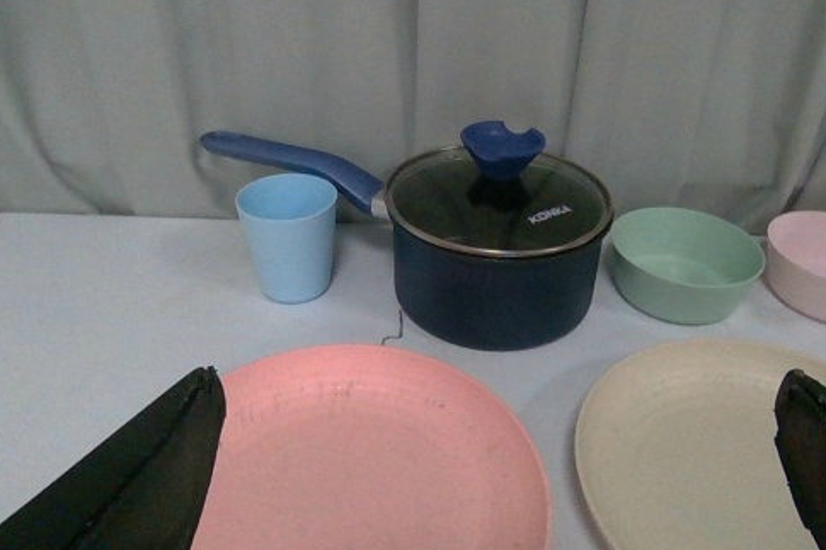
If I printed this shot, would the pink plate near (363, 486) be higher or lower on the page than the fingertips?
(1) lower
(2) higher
(1) lower
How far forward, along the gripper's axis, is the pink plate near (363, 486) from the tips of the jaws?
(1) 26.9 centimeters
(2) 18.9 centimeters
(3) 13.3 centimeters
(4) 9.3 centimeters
(2) 18.9 centimeters
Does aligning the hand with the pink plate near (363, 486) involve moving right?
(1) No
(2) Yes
(1) No
